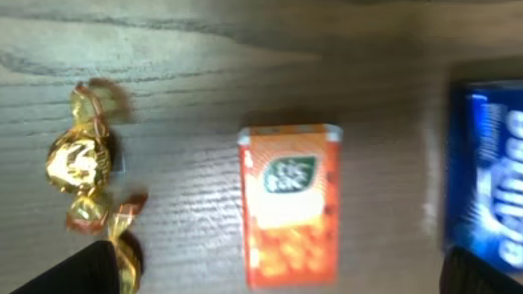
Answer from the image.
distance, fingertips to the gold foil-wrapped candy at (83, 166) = 9.0 centimeters
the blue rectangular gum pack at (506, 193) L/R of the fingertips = Right
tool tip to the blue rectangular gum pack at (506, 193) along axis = 6.4 centimeters
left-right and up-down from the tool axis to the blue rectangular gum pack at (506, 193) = Right 8.3 centimeters; down 2.2 centimeters
